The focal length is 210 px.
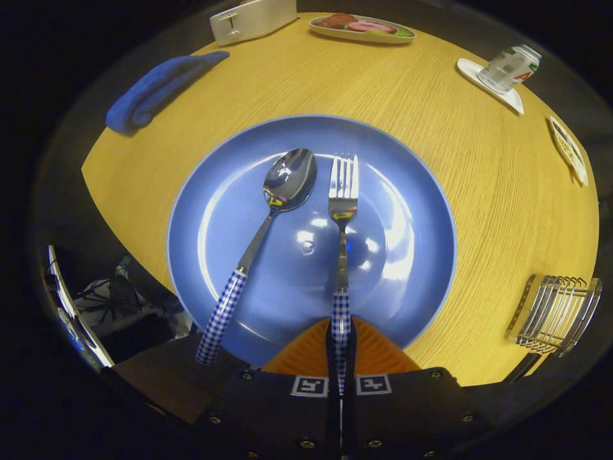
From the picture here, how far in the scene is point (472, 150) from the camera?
0.495ft

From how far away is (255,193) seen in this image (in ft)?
0.518

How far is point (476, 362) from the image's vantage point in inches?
4.95

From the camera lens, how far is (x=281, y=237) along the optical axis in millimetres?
155

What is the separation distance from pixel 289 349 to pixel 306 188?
119 mm

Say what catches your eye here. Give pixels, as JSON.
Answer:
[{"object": "small patterned dish", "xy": [569, 150]}]

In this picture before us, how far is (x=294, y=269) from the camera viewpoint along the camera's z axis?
0.501ft

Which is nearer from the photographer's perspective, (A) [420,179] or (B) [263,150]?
(A) [420,179]

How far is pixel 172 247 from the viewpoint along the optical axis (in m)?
0.139

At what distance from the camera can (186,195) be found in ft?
0.462

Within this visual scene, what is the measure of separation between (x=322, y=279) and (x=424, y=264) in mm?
76

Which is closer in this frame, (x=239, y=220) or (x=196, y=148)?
(x=239, y=220)

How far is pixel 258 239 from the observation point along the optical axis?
0.484ft

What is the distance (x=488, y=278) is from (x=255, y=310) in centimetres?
21.2

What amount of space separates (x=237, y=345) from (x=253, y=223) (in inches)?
4.31

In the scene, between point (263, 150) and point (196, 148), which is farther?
point (196, 148)

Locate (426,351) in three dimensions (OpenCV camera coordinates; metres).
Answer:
(0.105, 0.129, 0.138)

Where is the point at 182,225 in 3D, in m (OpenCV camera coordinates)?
(-0.100, -0.005, 0.146)
